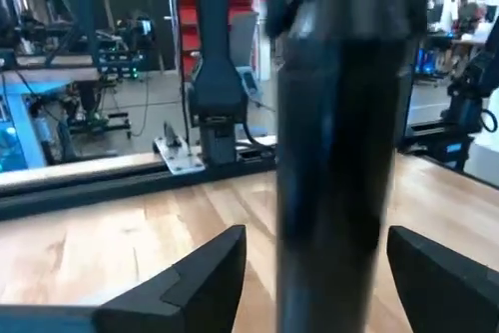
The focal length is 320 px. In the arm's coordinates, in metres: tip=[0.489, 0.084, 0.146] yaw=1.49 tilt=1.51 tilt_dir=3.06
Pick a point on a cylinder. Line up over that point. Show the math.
Cylinder: at (333, 180)
Spot straight below the gripper: below the picture
Gap right in the picture ≈ 0.004 m
Gap up in the picture ≈ -0.013 m, ignoring height (the point only appears above the landing spot because of the viewpoint)
Picture right, in the arm's axes = (cos(yaw), sin(yaw)) = (cos(1.49), sin(1.49)) = (0.081, 0.997)
Picture up, in the arm's axes = (-sin(yaw), cos(yaw)) = (-0.997, 0.081)
Move = gap right × picture right + gap up × picture up = 0.004 × (0.081, 0.997) + (-0.013) × (-0.997, 0.081) = (0.013, 0.003) m
Target = tip + move = (0.489, 0.084) + (0.013, 0.003) = (0.502, 0.087) m
Length of the move = √(0.013² + 0.003²) = 0.013 m
Lined up already (within 0.02 m)? 0.013 < 0.02, so yes
